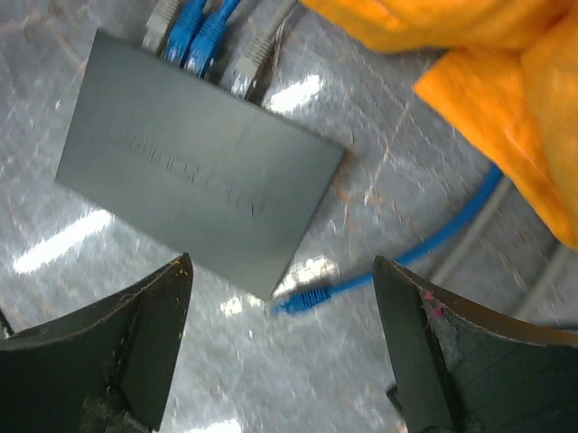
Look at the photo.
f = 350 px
Please report the distance between the lens and the spot at pixel <349, 161>. 8.1 inches from the camera.
What's the camera's distance to the spot at pixel <469, 248>? The camera is 7.8 inches from the spot at pixel <469, 248>.
Is the spot at pixel <449, 108> more in the foreground than the spot at pixel <137, 218>? (yes/no) Yes
What's the camera's distance to the spot at pixel <32, 313>? About 11.2 inches from the camera.
